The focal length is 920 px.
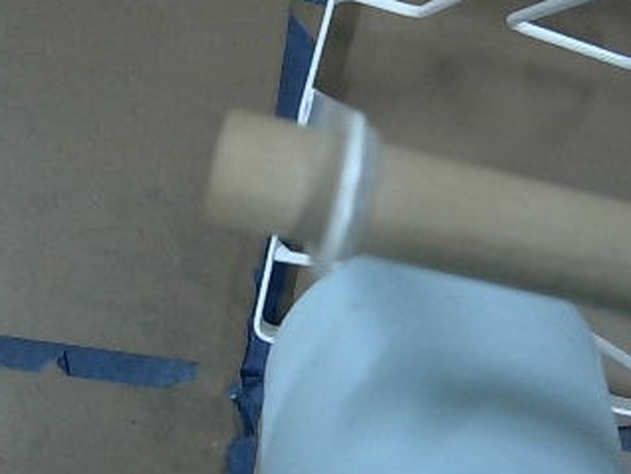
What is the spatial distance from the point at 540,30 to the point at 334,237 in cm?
18.7

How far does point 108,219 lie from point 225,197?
0.184m

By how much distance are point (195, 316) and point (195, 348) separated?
0.010 metres

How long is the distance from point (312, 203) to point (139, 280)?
0.189m

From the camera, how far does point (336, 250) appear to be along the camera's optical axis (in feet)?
0.338

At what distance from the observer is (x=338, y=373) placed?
16.3 centimetres

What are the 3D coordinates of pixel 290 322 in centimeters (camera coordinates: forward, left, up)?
(19.8, 0.5, -1.8)

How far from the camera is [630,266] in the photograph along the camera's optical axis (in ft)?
0.339

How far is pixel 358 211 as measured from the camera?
0.100 meters

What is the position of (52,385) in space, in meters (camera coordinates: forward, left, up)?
(0.288, 0.080, -0.045)

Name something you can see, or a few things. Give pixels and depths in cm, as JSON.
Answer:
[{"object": "wooden dowel", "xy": [618, 229], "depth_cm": 10.4}]

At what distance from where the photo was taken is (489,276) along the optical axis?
0.105m

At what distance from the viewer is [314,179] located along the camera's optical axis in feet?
0.332

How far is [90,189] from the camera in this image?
277 mm

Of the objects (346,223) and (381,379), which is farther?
(381,379)

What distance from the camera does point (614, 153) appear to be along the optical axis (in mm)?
275

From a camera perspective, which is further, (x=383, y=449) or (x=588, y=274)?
(x=383, y=449)

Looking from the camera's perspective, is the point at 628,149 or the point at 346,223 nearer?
the point at 346,223
